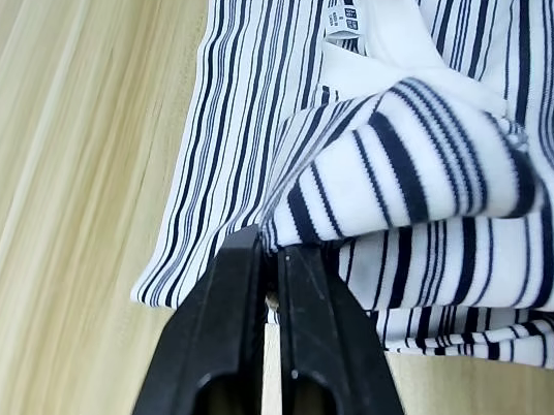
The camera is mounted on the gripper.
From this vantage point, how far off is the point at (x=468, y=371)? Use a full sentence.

The distance from the camera to the point at (x=468, y=371) comes out to 0.110 m.

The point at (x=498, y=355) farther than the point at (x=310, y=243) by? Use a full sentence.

The depth gap between the point at (x=310, y=243) and the farther point at (x=498, y=355) is 0.031 m.

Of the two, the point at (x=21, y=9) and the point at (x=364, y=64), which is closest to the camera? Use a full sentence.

Weighing the point at (x=21, y=9) against the point at (x=364, y=64) for camera distance, the nearer is the point at (x=364, y=64).

